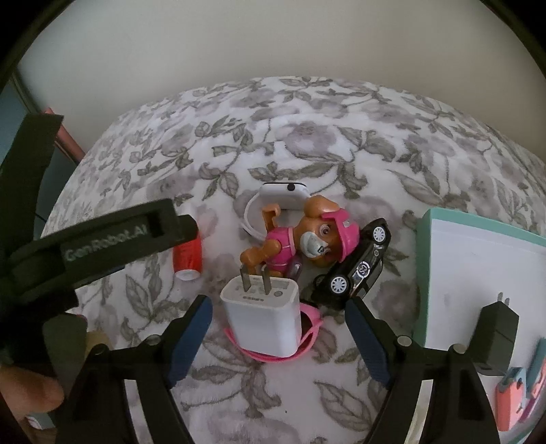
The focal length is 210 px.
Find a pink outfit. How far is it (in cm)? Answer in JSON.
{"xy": [283, 235], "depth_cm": 13.1}
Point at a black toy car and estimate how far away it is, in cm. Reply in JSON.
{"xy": [353, 276], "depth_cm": 11.6}
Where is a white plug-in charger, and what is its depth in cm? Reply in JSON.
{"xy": [262, 306], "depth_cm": 9.9}
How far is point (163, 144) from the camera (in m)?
0.277
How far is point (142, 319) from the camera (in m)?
0.160
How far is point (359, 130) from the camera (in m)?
0.187
